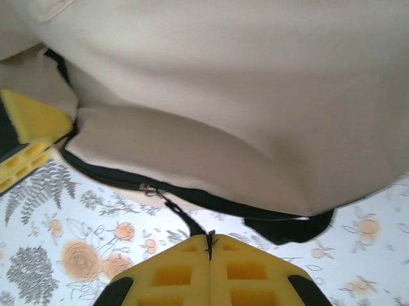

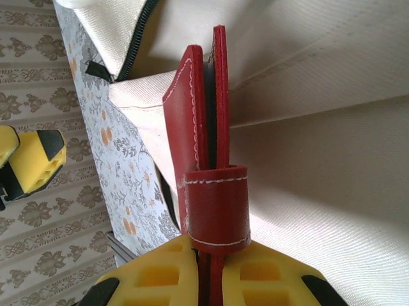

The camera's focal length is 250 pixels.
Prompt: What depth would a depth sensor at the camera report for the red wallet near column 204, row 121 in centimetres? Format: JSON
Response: {"answer_cm": 7.4}

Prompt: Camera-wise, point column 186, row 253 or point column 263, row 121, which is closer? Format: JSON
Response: {"answer": "point column 186, row 253"}

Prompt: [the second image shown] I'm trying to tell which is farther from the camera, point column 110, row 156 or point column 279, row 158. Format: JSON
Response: {"answer": "point column 110, row 156"}

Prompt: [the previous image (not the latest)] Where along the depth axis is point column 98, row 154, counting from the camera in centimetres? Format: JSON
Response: {"answer_cm": 14.2}

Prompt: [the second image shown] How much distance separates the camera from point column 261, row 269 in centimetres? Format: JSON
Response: {"answer_cm": 7.1}

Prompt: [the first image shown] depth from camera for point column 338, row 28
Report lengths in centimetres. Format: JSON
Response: {"answer_cm": 13.6}

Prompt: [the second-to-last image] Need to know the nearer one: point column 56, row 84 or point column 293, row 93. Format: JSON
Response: {"answer": "point column 293, row 93"}

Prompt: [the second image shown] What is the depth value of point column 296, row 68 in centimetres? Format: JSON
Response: {"answer_cm": 8.5}

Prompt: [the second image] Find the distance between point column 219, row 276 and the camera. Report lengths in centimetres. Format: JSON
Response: {"answer_cm": 6.7}

